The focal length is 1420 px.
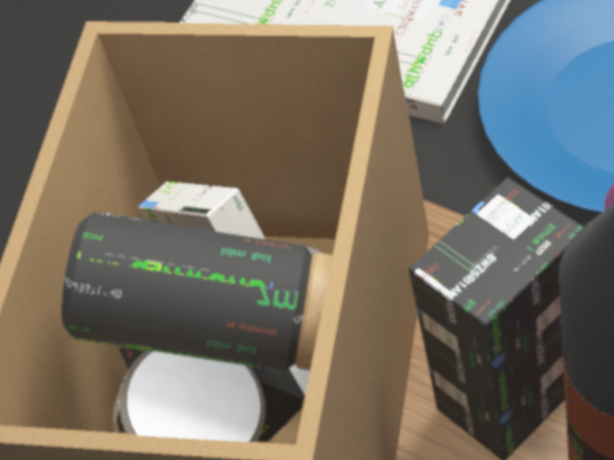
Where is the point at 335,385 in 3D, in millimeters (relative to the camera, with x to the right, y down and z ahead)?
(15, 83, 751)

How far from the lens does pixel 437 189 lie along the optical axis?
1.071 meters

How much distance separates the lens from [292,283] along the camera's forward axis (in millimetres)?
784

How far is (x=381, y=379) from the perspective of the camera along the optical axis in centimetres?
88.1

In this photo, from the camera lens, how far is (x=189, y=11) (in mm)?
1199

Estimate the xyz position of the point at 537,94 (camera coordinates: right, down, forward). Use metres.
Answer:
(0.180, -0.106, 1.101)

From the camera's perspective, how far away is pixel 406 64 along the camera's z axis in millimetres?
1122

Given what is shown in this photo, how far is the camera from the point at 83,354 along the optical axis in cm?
91.1

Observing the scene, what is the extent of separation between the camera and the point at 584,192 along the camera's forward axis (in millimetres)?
1025

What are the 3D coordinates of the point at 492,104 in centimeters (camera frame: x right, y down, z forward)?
(14.2, -9.7, 108.5)

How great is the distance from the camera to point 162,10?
48.76 inches

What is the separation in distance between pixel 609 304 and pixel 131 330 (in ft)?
0.869

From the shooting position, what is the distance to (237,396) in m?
0.831
